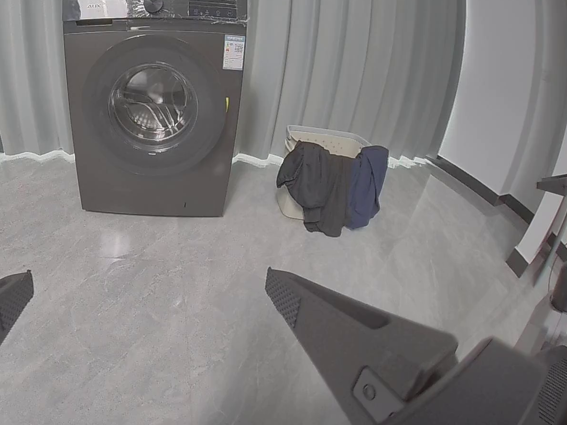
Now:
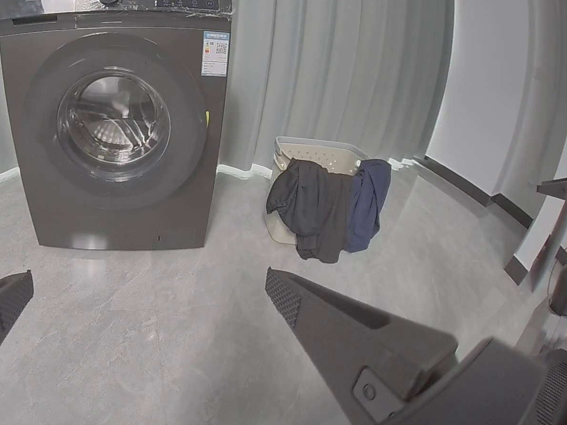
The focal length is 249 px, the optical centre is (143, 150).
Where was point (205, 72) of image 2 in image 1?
[225, 66]
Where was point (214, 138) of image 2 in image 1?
[232, 122]
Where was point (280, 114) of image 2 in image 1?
[295, 108]
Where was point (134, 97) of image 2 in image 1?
[167, 87]
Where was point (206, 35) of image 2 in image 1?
[227, 37]
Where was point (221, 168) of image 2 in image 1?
[239, 156]
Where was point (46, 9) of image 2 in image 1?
[105, 14]
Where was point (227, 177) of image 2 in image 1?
[246, 164]
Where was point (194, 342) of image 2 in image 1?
[213, 286]
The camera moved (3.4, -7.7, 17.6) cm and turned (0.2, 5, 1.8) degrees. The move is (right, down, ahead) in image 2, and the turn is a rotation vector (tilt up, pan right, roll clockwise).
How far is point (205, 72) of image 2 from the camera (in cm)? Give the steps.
In image 1: (225, 66)
Lens distortion: small
With the camera's turn undone = (225, 66) rotated by (-0.2, -5, -1.8) degrees = (199, 67)
Shift in x = 199 - 205 = -6 px, too small to triangulate
Depth ~ 60.1 cm
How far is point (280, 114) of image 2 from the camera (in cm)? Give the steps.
In image 1: (295, 108)
Lens distortion: too large to triangulate
Depth ~ 124.5 cm
